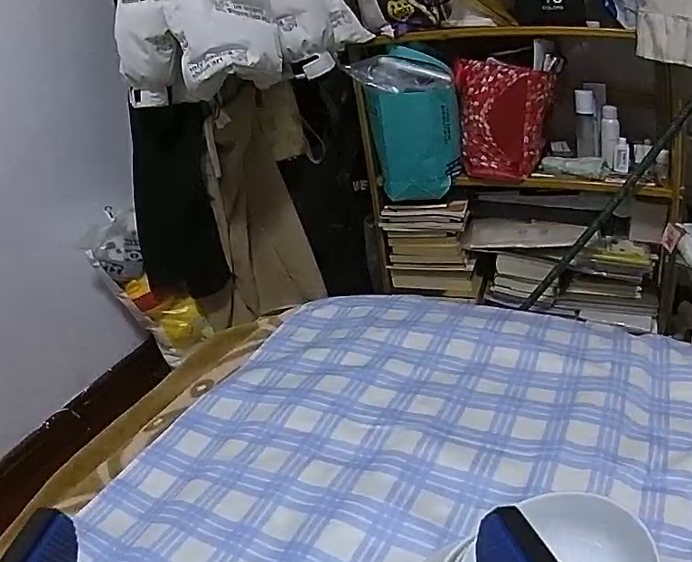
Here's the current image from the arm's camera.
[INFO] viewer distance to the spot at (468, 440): 46.5 cm.
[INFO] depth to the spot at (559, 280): 123.1 cm.
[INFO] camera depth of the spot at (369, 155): 123.7 cm.
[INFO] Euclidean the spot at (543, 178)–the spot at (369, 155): 38.6 cm.
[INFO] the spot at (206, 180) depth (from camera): 117.2 cm.
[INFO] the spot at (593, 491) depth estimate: 38.7 cm.
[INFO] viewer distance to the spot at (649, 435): 44.2 cm.
